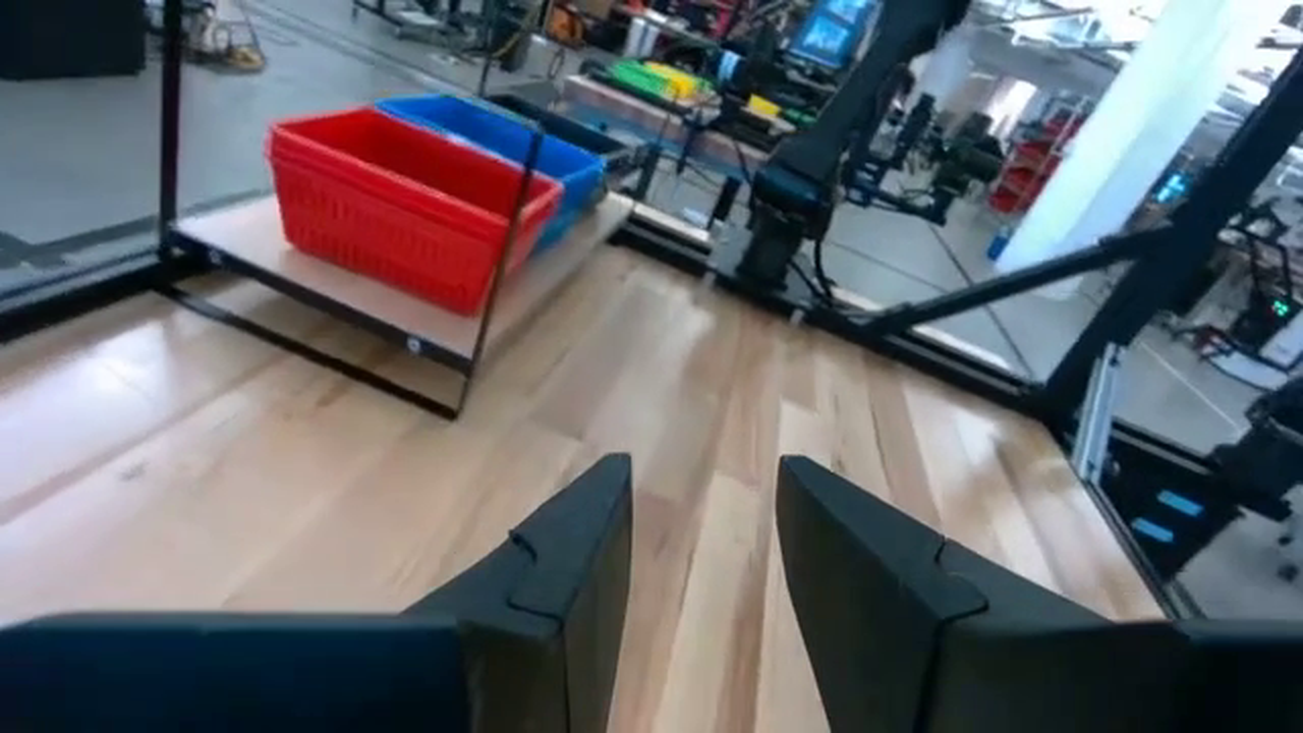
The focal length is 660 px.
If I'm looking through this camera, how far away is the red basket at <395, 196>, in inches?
14.8 in
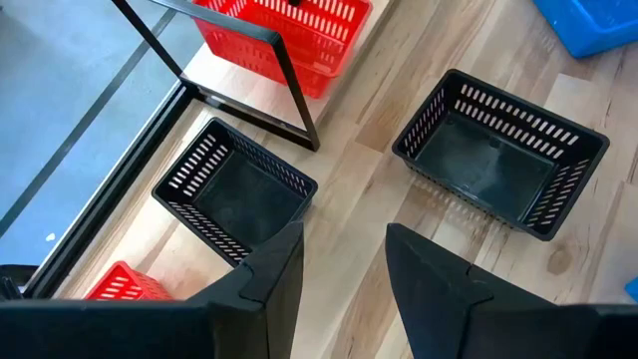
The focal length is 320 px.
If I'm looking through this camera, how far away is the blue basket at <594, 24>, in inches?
12.7 in
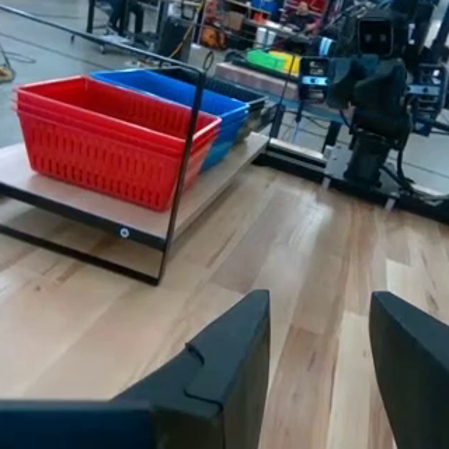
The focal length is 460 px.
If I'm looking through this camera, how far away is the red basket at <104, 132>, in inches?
14.7 in
